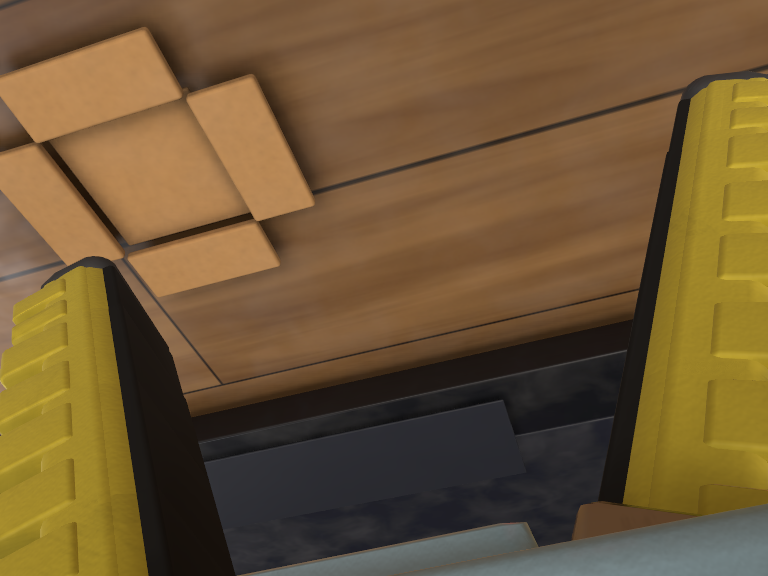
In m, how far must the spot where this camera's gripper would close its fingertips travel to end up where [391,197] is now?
0.26

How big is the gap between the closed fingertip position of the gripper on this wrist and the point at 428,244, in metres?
0.28

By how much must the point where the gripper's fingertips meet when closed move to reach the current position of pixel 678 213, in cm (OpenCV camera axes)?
(3.7, 0.0, -4.5)

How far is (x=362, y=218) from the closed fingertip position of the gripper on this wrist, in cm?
26.9

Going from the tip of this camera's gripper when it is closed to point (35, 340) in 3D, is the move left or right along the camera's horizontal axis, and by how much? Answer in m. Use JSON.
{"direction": "left", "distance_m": 0.060}

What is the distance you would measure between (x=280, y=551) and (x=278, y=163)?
40.4 centimetres

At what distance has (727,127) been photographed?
0.11 meters

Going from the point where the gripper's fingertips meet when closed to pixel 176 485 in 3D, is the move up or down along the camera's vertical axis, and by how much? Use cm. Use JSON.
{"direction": "down", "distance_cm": 3.7}

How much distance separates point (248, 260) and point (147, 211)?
61 millimetres

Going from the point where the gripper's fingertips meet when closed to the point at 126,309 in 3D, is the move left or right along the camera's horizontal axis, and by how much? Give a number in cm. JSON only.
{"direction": "left", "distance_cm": 4.8}

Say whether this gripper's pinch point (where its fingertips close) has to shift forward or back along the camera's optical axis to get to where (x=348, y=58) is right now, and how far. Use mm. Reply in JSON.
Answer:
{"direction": "forward", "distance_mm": 197}

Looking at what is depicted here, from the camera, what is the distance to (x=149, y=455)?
0.300 feet

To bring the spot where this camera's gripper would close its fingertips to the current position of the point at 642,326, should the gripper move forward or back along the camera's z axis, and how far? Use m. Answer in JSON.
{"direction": "back", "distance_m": 0.058}

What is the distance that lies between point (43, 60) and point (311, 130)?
0.419 ft

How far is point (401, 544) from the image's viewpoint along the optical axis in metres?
0.06

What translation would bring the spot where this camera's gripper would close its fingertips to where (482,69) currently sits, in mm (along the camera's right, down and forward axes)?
(45, -95, 204)

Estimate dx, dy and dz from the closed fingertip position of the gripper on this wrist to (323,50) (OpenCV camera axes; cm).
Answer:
(-3.0, -10.0, 19.4)

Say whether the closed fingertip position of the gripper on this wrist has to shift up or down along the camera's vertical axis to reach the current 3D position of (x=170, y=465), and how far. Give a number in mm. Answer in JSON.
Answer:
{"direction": "down", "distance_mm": 35}

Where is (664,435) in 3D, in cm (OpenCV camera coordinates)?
(2.6, 1.4, 6.7)

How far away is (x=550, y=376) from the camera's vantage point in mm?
470
